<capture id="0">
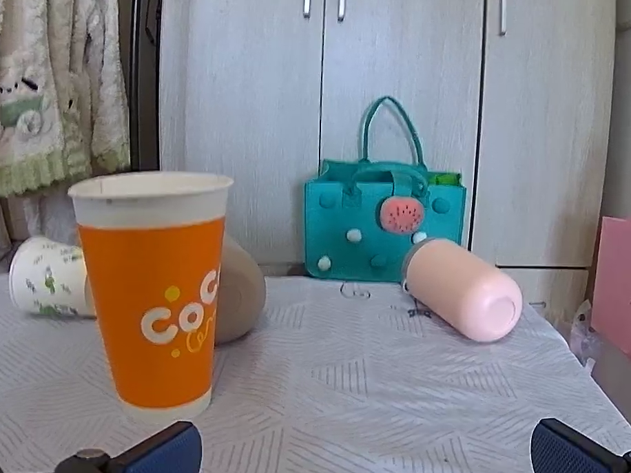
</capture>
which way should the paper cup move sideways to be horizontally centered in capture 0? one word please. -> right
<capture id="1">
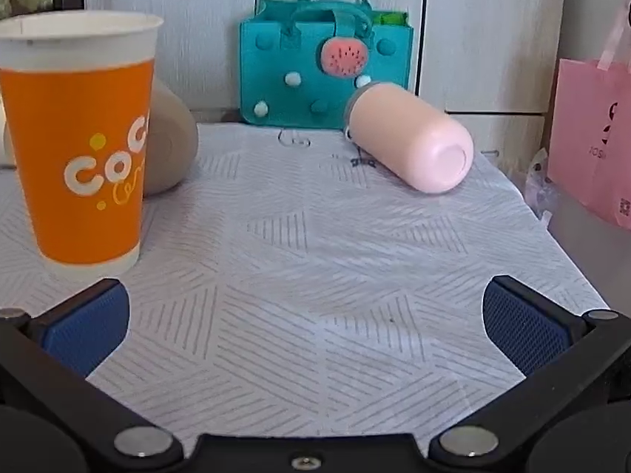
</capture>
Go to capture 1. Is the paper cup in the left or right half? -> left
